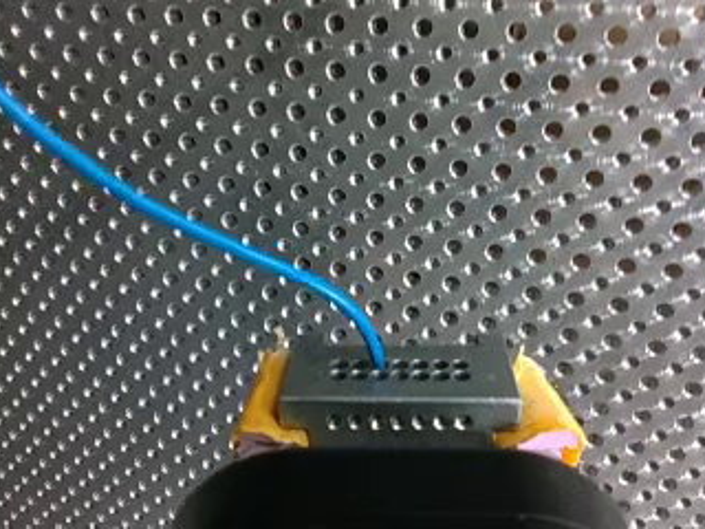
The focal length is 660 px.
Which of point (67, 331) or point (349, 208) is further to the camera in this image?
point (67, 331)

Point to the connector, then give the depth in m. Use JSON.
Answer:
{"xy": [399, 382], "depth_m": 0.115}

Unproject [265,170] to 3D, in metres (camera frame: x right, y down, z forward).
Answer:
(-0.044, -0.047, 0.338)

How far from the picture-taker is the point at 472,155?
11.93 inches

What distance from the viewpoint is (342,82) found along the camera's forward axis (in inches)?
12.17

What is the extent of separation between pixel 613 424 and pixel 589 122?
15.7 cm

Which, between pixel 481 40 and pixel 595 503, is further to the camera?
pixel 481 40

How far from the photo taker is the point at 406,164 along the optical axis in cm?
31.4

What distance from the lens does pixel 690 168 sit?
0.277 metres

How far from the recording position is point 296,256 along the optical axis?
353 millimetres

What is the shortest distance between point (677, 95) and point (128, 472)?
40.3 cm

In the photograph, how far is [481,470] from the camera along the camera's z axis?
79 millimetres

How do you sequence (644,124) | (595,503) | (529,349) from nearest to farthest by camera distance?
(595,503), (644,124), (529,349)

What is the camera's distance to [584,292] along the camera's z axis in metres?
0.311

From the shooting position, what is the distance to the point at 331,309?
1.172 ft

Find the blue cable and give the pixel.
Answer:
[142, 203]

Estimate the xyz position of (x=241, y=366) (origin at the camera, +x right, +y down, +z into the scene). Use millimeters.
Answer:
(-65, 60, 392)

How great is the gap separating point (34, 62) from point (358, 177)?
17.8cm

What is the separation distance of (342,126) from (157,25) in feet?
0.331
